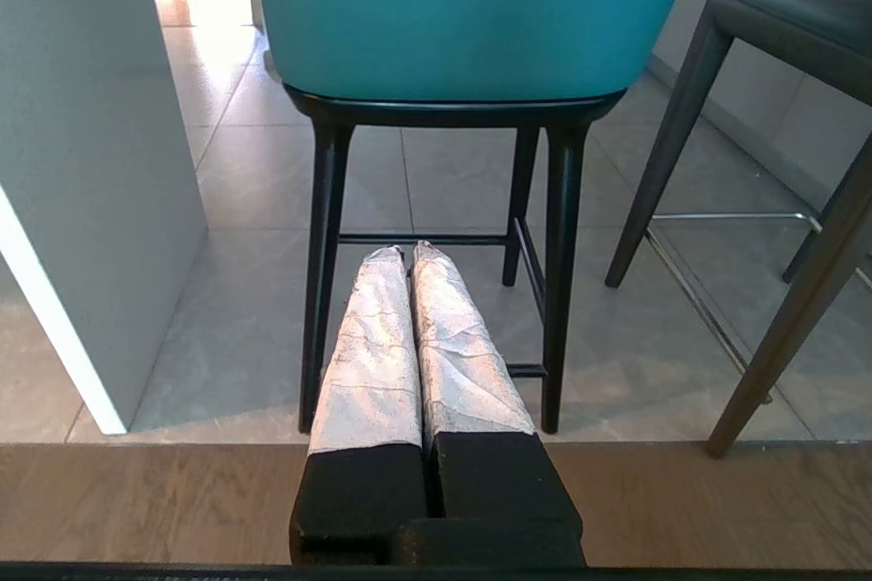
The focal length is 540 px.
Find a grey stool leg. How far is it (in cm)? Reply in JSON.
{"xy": [713, 42], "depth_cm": 83.0}
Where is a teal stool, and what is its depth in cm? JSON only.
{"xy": [518, 58], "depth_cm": 48.7}
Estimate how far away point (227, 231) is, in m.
1.36
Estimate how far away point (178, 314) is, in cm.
113.0
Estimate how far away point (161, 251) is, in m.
1.06
